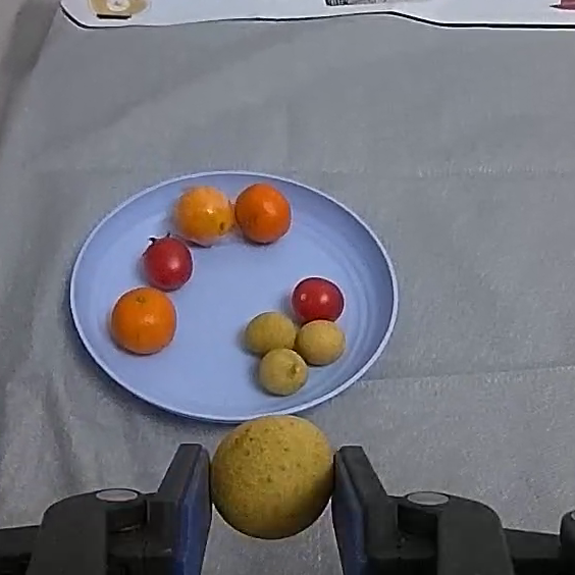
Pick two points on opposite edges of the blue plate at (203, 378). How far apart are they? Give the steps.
Actual span ~ 19.7 cm
Edges: (70, 297), (397, 297)
Span in the image = 397 - 70 = 327 px
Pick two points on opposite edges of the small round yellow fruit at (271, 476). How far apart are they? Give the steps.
Actual span ~ 2.3 cm
Edges: (271, 417), (271, 538)
Span in the image = 538 - 417 = 121 px
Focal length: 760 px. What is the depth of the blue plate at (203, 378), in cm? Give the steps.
Distance = focal length * actual span / span in the image = 760 * 19.7 / 327 = 45.8 cm
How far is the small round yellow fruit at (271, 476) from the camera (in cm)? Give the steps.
Distance = focal length * actual span / span in the image = 760 * 2.3 / 121 = 14.4 cm
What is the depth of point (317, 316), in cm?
44.6
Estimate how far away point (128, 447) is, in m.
0.399
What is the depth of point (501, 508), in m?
0.390
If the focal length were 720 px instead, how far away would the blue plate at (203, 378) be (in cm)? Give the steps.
Distance = focal length * actual span / span in the image = 720 * 19.7 / 327 = 43.4 cm
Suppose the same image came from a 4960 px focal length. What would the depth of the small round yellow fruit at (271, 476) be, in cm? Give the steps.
Distance = focal length * actual span / span in the image = 4960 * 2.3 / 121 = 94.3 cm
